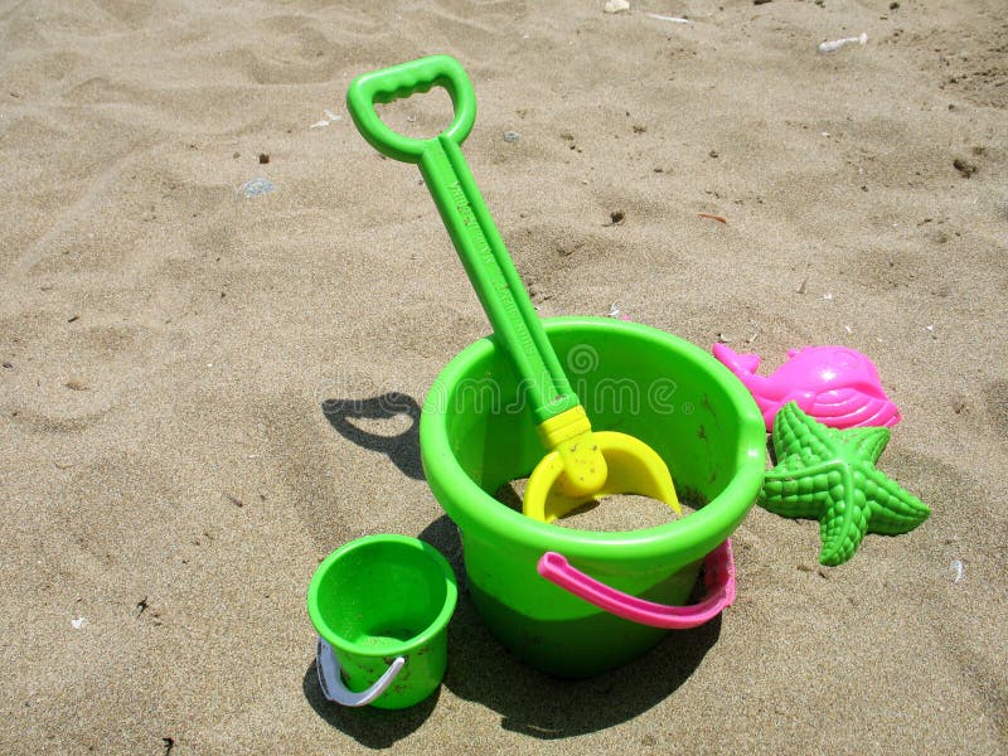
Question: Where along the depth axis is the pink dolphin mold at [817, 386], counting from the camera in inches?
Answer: About 31.6 inches.

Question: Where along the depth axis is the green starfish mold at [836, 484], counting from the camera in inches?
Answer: About 29.0 inches.

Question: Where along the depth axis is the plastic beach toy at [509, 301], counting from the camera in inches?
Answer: About 28.2 inches.

